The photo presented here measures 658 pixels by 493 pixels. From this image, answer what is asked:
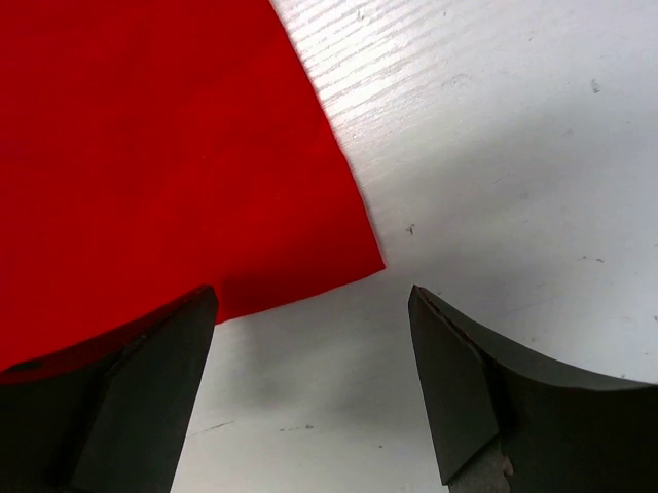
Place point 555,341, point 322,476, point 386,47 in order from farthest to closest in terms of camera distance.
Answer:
1. point 322,476
2. point 555,341
3. point 386,47

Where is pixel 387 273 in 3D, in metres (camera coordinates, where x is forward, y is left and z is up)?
(0.155, -0.022, -0.008)

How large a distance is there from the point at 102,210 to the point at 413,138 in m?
0.123

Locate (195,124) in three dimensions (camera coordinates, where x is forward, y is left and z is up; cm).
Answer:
(14.5, 4.8, 4.6)

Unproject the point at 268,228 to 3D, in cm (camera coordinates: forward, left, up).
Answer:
(15.3, 2.3, 0.9)

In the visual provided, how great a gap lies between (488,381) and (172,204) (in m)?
0.127

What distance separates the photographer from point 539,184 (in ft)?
0.460

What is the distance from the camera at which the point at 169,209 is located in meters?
0.155

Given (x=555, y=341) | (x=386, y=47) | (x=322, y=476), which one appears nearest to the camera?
(x=386, y=47)

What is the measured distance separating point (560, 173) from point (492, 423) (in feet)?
0.326

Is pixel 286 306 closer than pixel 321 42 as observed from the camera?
No

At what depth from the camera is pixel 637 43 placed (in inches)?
4.95

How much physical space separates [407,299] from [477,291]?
26 mm

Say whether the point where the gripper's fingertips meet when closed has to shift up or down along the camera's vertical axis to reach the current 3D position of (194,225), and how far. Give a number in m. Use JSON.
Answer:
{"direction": "up", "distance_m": 0.027}

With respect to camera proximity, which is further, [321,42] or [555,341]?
[555,341]

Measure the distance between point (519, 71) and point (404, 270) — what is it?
3.07 inches

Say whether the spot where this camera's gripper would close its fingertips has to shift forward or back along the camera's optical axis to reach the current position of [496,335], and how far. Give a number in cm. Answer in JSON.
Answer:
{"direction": "back", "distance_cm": 5.0}

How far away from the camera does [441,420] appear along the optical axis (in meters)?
0.111

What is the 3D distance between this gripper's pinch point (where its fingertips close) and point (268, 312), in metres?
0.025

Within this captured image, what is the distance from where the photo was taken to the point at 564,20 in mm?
126

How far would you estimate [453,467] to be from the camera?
0.100 m

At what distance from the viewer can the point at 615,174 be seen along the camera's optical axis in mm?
137

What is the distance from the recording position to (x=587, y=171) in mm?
137

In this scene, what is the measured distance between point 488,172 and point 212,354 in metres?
0.132

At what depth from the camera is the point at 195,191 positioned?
0.152 m

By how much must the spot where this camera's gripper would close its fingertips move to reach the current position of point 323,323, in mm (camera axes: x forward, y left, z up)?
(14, -4, -12)
